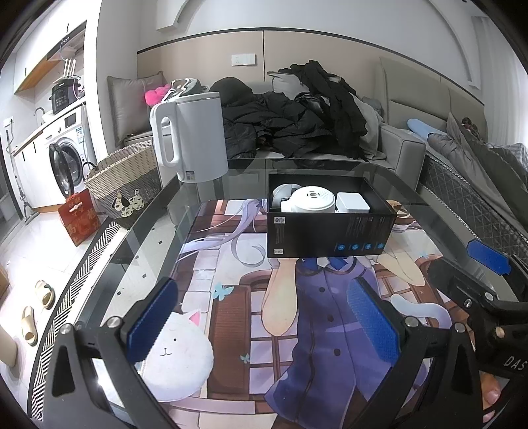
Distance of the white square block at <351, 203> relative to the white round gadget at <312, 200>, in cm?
Straight line: 10.7 centimeters.
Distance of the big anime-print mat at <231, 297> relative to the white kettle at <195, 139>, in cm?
Straight line: 37.7 centimeters.
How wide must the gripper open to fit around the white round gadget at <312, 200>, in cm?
5.9 centimeters wide.
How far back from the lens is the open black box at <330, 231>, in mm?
About 245 millimeters from the camera.
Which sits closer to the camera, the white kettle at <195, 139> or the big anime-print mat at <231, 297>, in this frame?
It looks like the big anime-print mat is nearer.
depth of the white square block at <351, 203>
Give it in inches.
About 12.1 inches from the camera.
